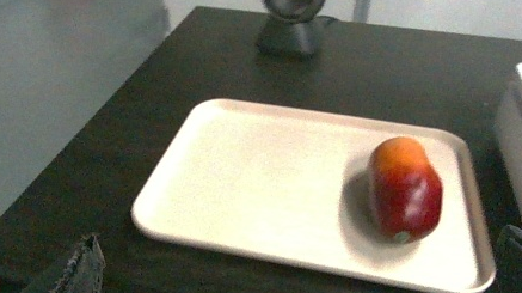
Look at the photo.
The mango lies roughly 12.0 inches from the fingertips.
